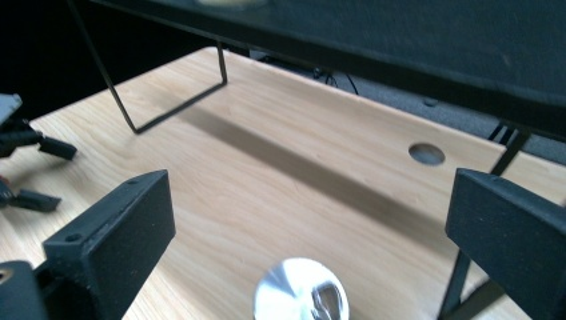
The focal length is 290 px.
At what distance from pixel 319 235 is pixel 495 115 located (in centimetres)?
20.7

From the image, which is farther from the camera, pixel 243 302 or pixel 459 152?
pixel 459 152

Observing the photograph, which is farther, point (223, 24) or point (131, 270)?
point (223, 24)

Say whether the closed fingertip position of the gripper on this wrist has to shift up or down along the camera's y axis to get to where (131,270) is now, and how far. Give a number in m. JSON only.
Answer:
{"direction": "down", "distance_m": 0.019}

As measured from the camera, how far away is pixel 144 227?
0.071 m

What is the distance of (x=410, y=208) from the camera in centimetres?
31.9

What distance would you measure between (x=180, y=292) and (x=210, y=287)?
0.026m

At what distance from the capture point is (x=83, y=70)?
1.140 metres

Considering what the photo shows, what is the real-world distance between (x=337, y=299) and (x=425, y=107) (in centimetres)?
164.3

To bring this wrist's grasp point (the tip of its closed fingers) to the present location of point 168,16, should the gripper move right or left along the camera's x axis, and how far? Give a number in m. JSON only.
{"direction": "left", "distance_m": 0.094}

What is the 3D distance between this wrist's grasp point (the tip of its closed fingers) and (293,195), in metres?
0.225

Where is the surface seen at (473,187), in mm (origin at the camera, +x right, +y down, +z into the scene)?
(51, 7, 77)

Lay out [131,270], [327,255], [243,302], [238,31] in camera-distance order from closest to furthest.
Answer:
[131,270]
[238,31]
[243,302]
[327,255]

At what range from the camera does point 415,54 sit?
0.137 metres

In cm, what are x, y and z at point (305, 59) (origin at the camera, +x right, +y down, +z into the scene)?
(1.2, -5.6, 16.1)

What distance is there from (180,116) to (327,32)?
35.2 centimetres

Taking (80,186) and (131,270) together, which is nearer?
(131,270)

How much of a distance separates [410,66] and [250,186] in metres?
0.247

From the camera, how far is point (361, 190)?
1.113 feet

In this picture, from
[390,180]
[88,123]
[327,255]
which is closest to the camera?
[327,255]

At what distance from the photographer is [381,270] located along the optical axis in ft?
0.877

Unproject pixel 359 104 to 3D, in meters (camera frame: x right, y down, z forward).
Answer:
(0.125, -0.090, 0.471)

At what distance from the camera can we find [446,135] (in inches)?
16.23

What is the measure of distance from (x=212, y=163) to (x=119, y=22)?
1.002 meters

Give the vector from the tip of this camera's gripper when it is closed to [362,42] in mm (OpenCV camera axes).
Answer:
(32, -67, 36)

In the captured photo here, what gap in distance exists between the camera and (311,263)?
16.6cm

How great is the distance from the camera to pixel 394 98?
5.438 feet
